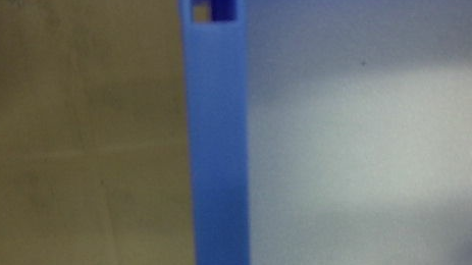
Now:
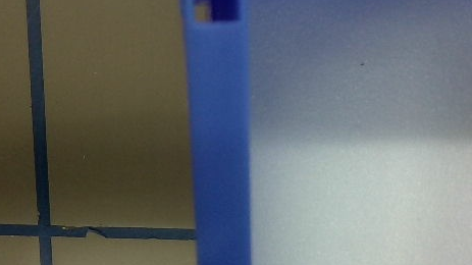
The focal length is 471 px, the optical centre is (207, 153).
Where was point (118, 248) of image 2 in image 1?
out of view
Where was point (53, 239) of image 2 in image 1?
out of view
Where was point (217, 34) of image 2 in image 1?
moved
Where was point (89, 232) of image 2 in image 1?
out of view
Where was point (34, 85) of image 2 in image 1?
out of view
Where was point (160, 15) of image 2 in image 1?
out of view
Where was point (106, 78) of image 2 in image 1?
out of view
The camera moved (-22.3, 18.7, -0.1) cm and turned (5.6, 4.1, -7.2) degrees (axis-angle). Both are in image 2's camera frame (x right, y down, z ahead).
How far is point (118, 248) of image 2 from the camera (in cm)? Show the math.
Same point in image 1: out of view, so can't triangulate
Depth ≈ 40.0 cm
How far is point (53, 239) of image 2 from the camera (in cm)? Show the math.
Same point in image 1: out of view, so can't triangulate
Depth ≈ 39.6 cm
